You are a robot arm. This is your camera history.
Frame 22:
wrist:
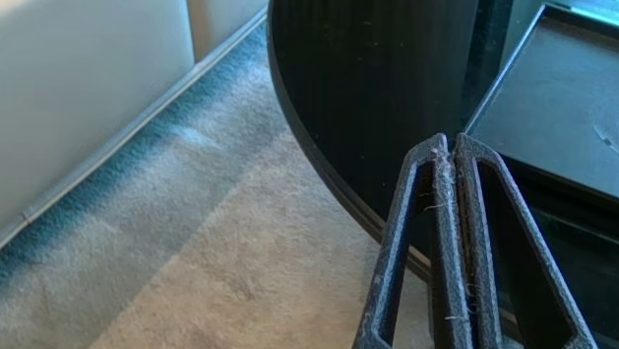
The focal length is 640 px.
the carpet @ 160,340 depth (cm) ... 91.6
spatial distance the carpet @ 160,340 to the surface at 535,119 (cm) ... 61.2
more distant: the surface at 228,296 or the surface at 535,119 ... surface at 228,296
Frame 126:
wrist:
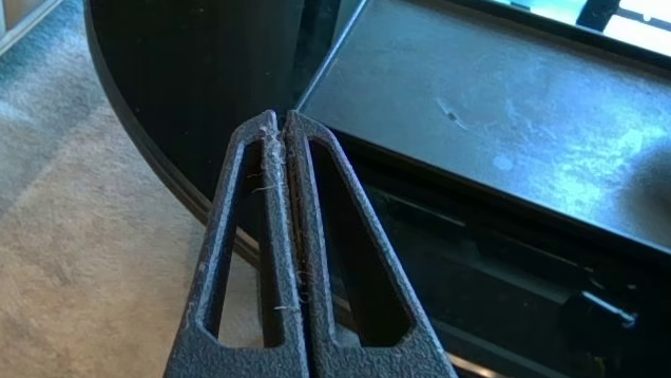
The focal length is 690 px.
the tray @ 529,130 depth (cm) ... 57.6
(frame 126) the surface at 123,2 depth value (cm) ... 60.0
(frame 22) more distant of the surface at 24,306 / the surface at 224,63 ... surface at 224,63
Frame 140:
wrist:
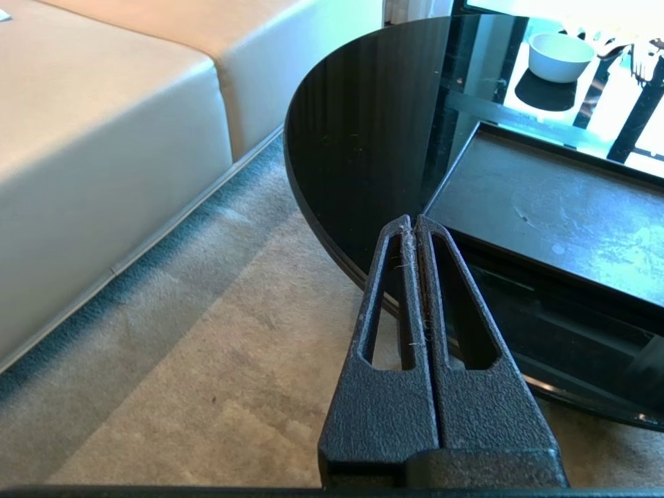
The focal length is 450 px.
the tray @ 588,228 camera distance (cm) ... 51.9
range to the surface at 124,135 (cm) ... 78.4
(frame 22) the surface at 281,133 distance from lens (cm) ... 119.7
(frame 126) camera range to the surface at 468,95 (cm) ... 59.4
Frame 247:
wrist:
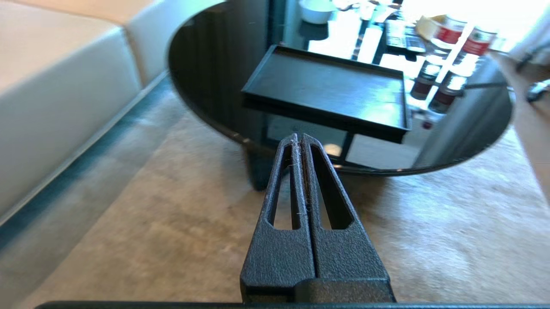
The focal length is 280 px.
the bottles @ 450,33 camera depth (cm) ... 71.9
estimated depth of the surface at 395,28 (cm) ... 90.5
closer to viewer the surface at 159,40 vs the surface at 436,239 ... surface at 436,239
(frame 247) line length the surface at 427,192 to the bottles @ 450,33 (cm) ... 55.7
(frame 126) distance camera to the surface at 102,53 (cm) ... 54.3
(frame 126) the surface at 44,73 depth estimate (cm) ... 114.5
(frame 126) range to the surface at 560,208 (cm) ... 52.4
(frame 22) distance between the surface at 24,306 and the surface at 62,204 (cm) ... 19.7
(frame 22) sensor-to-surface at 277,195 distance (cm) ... 109.1
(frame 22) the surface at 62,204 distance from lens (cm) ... 111.0
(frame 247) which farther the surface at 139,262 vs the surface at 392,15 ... surface at 392,15
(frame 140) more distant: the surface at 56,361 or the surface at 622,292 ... surface at 56,361
